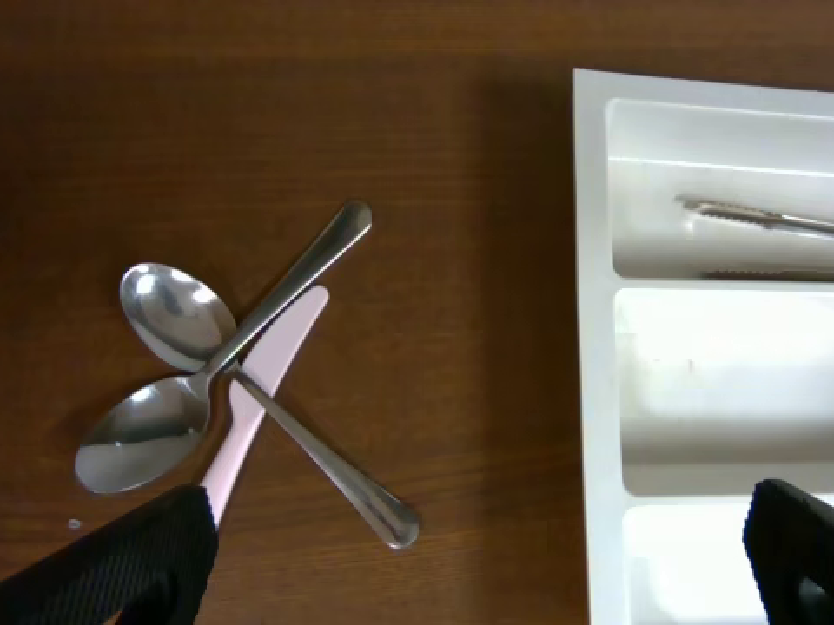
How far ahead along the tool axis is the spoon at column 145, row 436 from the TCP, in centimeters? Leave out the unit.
14.1
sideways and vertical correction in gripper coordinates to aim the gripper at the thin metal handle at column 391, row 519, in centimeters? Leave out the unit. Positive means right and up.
(-4.6, -14.5)
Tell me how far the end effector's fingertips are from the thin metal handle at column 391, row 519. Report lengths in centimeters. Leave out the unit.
20.5
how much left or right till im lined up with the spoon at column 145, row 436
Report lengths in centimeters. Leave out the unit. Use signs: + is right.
-16.0
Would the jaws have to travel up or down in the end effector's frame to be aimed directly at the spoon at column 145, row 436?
down
